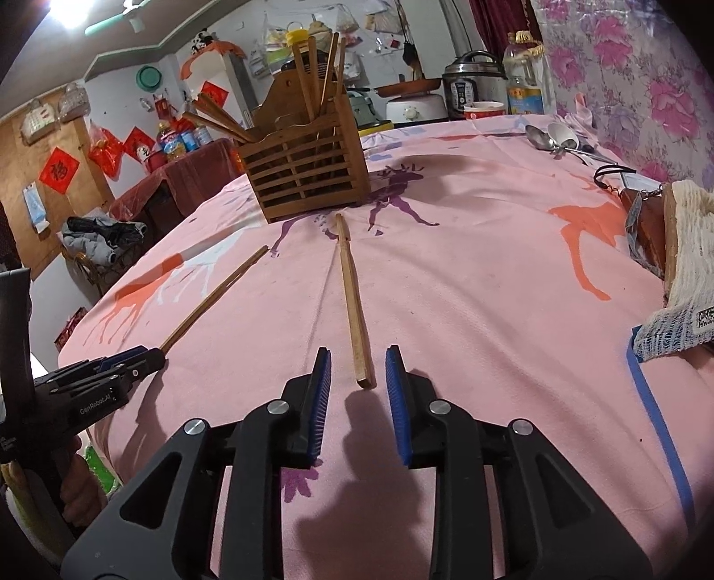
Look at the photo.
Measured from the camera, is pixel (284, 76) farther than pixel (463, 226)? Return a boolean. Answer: true
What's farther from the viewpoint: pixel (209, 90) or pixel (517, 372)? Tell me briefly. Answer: Looks like pixel (209, 90).
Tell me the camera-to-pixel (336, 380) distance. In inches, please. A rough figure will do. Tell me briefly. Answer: Roughly 5 inches.
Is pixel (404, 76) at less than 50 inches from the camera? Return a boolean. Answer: false
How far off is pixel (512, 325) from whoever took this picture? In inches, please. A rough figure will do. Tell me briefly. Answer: It's about 5 inches away.
